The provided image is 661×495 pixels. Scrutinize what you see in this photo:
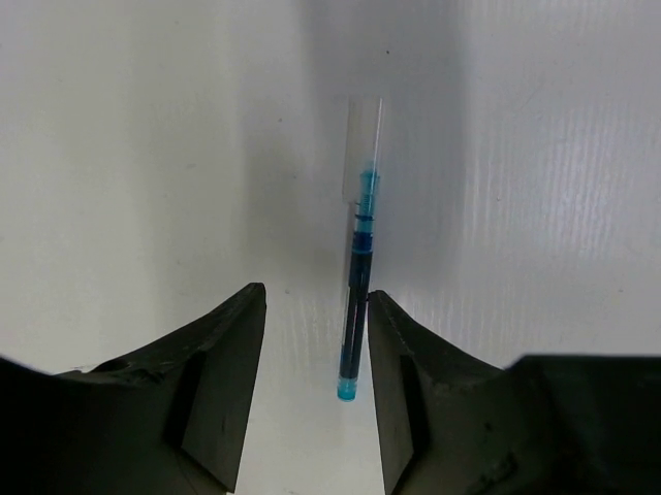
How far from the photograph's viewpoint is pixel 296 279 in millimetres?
194

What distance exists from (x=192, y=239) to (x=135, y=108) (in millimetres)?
64

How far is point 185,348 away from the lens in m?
0.087

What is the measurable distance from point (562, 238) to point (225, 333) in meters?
0.152

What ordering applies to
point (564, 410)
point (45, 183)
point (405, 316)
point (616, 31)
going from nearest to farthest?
point (564, 410), point (405, 316), point (616, 31), point (45, 183)

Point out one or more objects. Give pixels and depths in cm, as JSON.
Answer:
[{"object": "thin blue pen", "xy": [356, 299], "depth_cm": 19.3}]

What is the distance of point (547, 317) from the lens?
0.610 ft

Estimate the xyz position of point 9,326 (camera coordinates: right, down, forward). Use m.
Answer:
(-0.175, 0.041, 0.219)

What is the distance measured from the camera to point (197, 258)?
0.197m

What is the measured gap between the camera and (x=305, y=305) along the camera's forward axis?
197mm

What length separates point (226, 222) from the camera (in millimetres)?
191

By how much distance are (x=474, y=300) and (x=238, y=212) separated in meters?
0.117

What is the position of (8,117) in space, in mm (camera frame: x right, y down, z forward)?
(-152, -63, 189)

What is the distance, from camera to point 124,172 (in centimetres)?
19.0

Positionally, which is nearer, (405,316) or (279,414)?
(405,316)

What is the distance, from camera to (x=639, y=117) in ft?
0.530

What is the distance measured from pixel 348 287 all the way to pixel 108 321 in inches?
5.04

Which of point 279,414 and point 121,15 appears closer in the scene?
point 121,15
